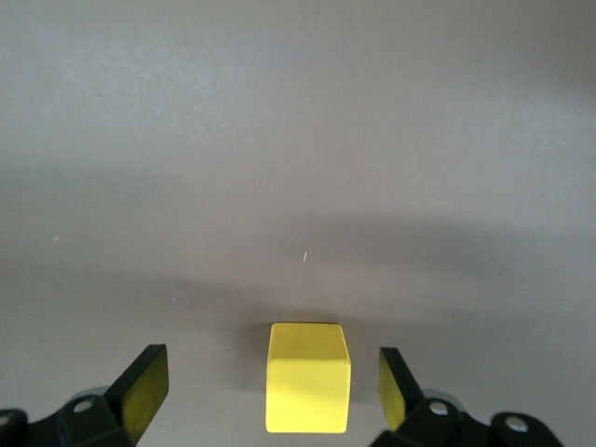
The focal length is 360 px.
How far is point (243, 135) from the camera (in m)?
0.23
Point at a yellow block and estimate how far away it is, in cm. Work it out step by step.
Pixel: (306, 378)
Endpoints: (266, 377), (350, 379)
Span in the image = sqrt((350 - 266)^2 + (379 - 377)^2) = 84 px
Actual span ≈ 4.9 cm
Distance = focal length * actual span / span in the image = 360 * 4.9 / 84 = 21.0 cm
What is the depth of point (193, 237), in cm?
24.8
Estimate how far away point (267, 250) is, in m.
0.25
